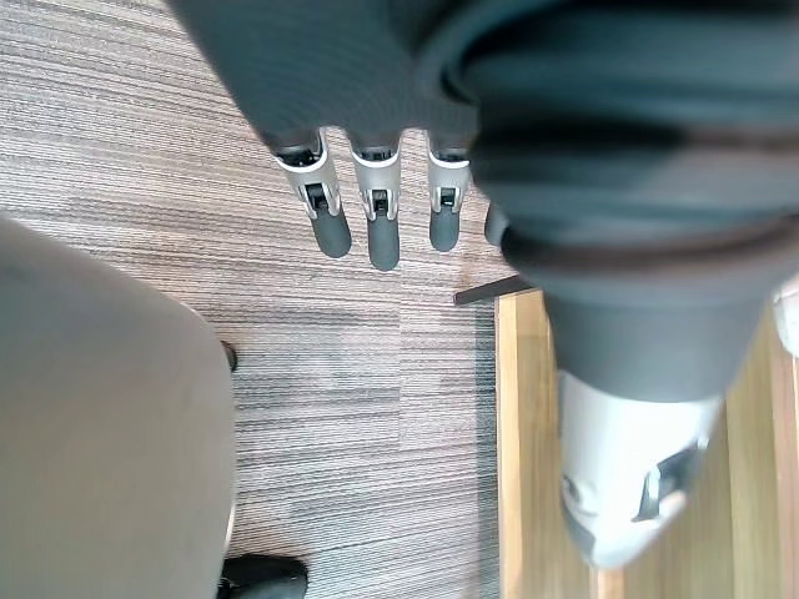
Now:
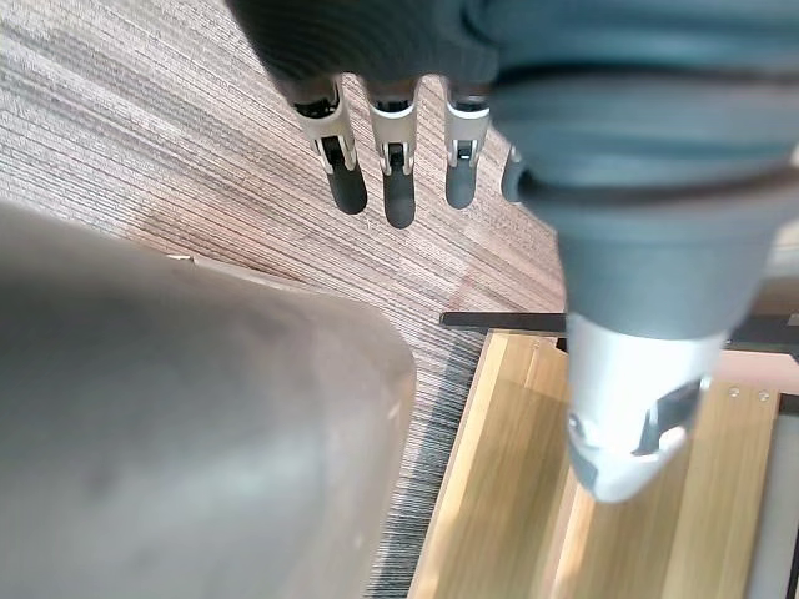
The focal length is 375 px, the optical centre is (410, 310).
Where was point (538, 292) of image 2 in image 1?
hidden
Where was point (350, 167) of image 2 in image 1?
moved
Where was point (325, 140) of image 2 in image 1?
moved
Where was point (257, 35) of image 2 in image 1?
on the gripper
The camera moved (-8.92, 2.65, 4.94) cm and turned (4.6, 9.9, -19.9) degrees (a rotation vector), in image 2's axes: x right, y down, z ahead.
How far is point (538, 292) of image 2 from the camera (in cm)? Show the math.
Match in image 1: hidden, so can't triangulate
Estimated depth ≈ 72.3 cm
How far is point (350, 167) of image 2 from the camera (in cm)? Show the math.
Match in image 1: it moved, so can't triangulate
Estimated depth ≈ 14.0 cm
